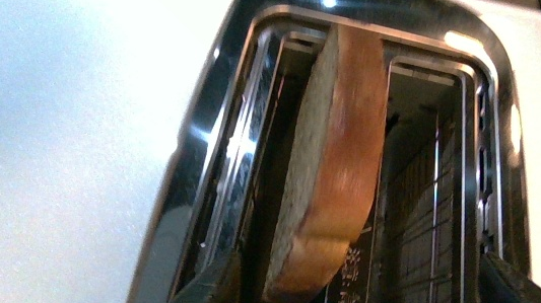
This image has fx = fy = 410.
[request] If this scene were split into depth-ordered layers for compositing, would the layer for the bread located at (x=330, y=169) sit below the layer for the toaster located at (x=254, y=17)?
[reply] no
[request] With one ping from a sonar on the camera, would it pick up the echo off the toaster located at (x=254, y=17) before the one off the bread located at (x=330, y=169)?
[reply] no
